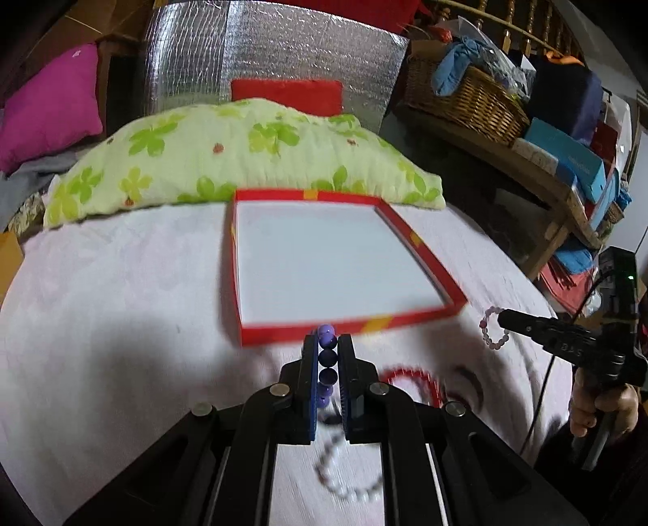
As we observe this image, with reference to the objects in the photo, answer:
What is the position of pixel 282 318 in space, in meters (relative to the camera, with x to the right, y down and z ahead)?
(-0.038, 0.038, 0.230)

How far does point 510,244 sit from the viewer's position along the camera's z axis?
73.8 centimetres

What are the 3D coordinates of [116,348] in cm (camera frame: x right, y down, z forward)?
(-19.0, 6.5, 16.3)

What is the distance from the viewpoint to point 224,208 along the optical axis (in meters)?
0.366

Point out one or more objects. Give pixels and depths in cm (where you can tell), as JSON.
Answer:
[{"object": "red box", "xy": [344, 259], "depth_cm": 31.9}, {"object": "purple bead bracelet", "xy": [327, 365]}, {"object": "towel", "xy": [121, 323], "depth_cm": 18.1}]

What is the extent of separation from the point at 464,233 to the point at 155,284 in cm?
61.8

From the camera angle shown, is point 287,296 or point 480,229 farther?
point 480,229

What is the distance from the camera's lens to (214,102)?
0.690 metres

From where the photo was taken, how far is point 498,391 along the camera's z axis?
0.702ft

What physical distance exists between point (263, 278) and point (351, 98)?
912mm

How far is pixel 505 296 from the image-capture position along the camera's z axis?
1.207ft

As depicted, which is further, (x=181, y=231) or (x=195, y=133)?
(x=195, y=133)

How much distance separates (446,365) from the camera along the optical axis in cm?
23.1

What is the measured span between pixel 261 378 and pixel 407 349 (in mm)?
145

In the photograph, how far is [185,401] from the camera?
155mm

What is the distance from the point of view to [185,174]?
12.77 inches

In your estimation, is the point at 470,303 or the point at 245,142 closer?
the point at 470,303

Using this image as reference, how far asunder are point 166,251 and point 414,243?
0.354 metres
